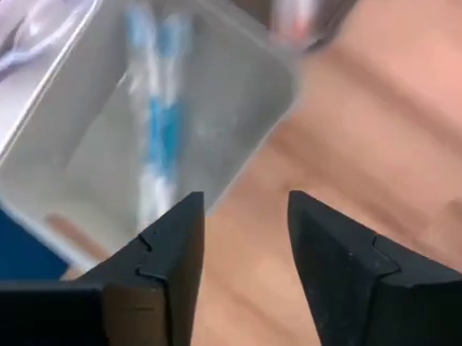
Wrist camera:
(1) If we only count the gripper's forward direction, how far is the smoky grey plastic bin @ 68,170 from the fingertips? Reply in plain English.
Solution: The smoky grey plastic bin @ 68,170 lies ahead of the gripper tips, along the gripper axis, by 19.0 centimetres.
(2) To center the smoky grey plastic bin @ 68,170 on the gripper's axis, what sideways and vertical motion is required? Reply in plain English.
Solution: To center the smoky grey plastic bin @ 68,170 on the tool axis, the gripper moves 14.7 centimetres left and 7.2 centimetres down.
